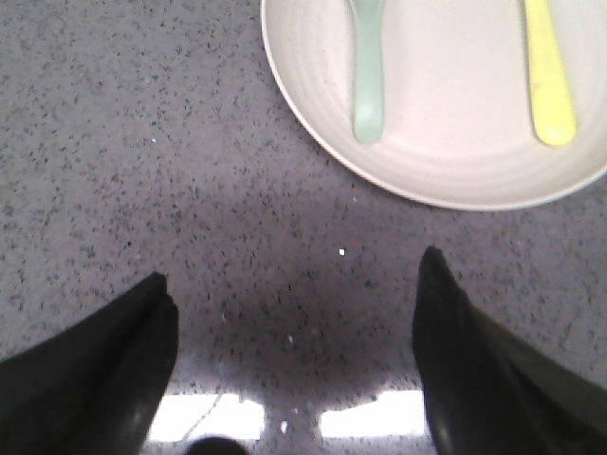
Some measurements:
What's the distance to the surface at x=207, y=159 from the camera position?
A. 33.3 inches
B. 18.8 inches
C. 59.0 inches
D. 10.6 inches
D
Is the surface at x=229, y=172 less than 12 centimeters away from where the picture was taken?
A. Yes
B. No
B
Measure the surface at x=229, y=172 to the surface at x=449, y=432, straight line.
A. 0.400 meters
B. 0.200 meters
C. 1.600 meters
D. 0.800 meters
B
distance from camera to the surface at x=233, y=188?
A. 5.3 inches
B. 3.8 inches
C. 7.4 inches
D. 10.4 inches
D
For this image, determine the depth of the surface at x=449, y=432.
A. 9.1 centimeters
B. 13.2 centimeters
A
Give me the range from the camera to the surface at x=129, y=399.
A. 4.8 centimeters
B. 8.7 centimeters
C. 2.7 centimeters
B
